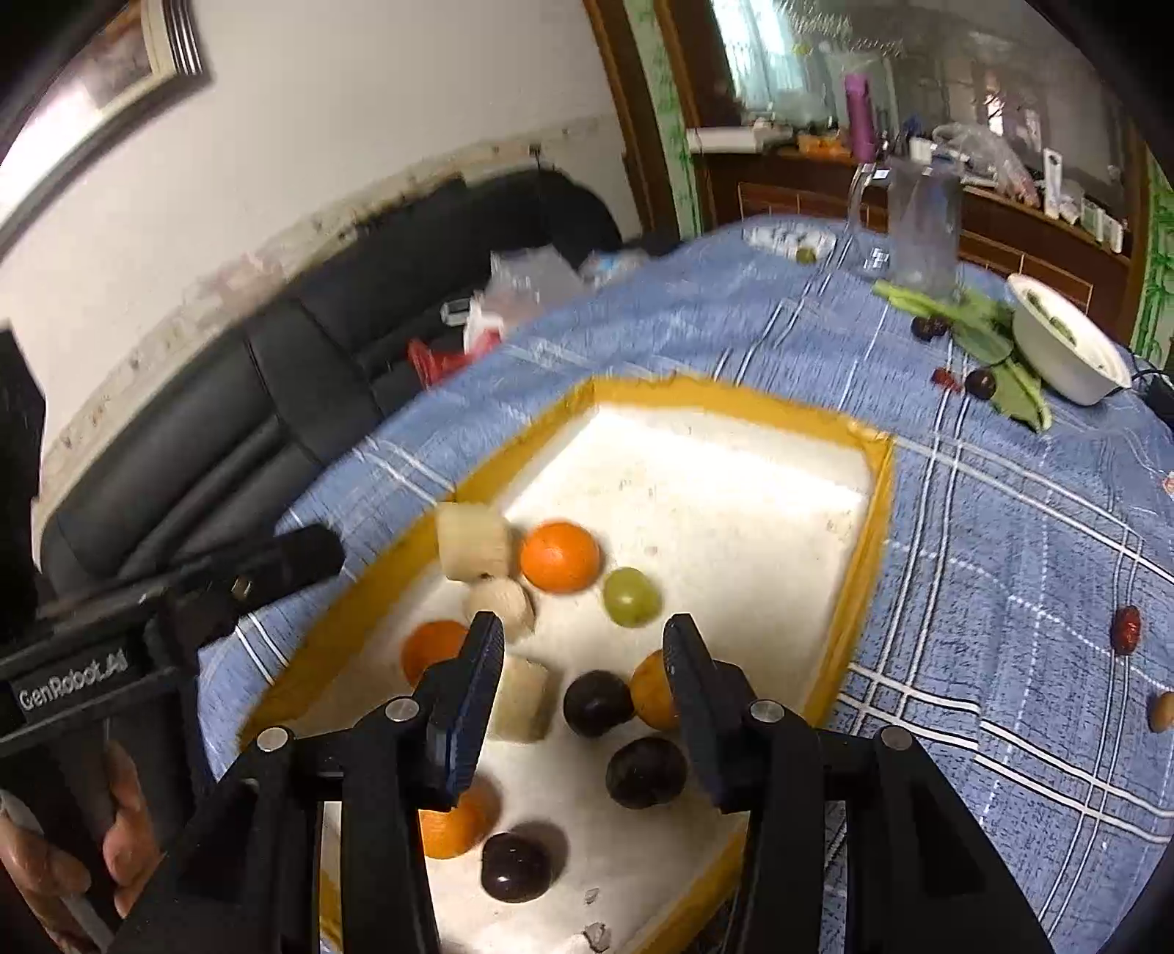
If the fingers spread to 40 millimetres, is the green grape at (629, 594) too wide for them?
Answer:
No
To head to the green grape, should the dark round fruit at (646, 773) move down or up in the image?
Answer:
Up
